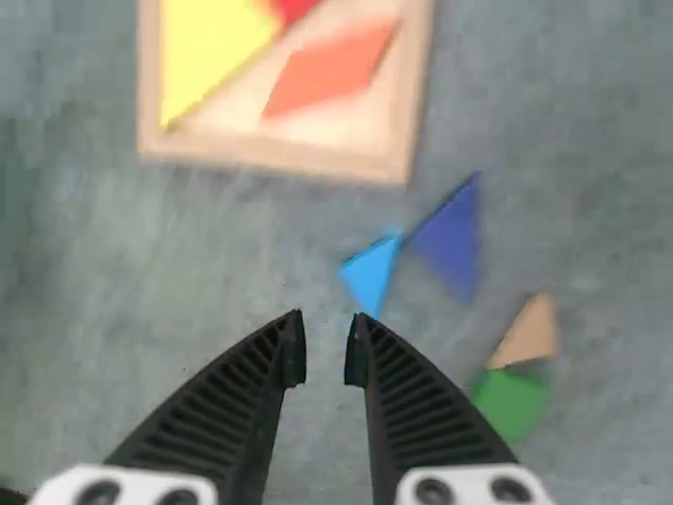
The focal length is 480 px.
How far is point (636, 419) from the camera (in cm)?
26.5
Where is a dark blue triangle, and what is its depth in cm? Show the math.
Location: (451, 240)
Edges: (411, 237), (477, 237)
Span in pixels = 477 - 411 = 66 px
Real span ≈ 3.2 cm
Depth = focal length · real span / span in pixels = 480 · 3.2 / 66 = 23.3 cm
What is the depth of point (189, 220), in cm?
23.7
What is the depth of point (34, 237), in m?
0.238
